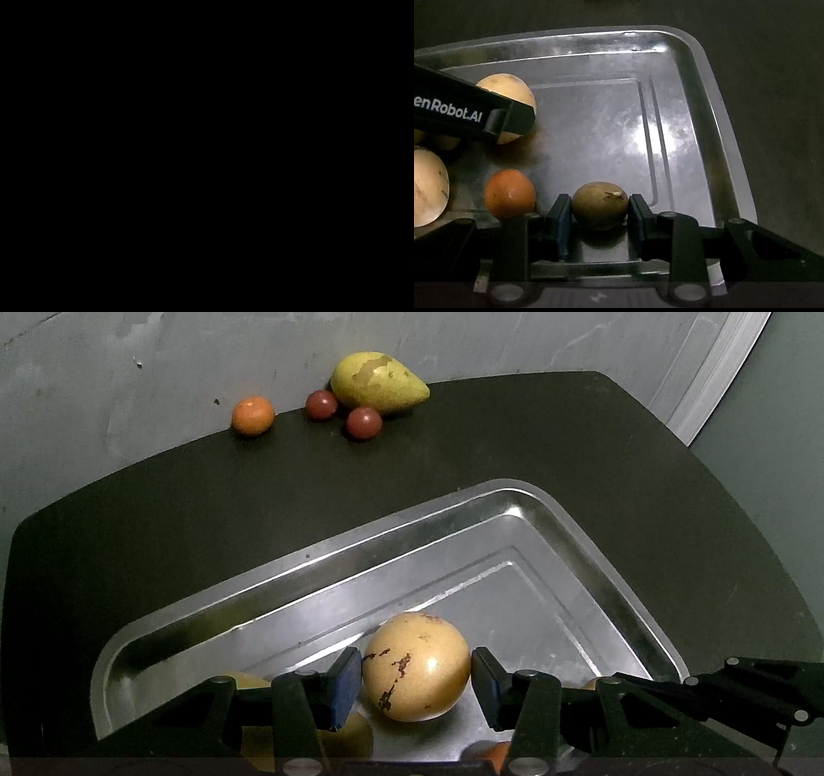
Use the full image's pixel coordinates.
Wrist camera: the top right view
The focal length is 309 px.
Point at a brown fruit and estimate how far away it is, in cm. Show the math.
Position in the image: (600, 206)
Endpoints: (600, 181), (600, 231)
Apparent size = 231 - 181 = 50 px
True size ≈ 2.3 cm
Distance from the camera = focal length · true size / apparent size = 309 · 2.3 / 50 = 14.2 cm
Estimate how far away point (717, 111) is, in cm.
18.4
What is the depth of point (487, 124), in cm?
13.5
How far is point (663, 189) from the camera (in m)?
0.17
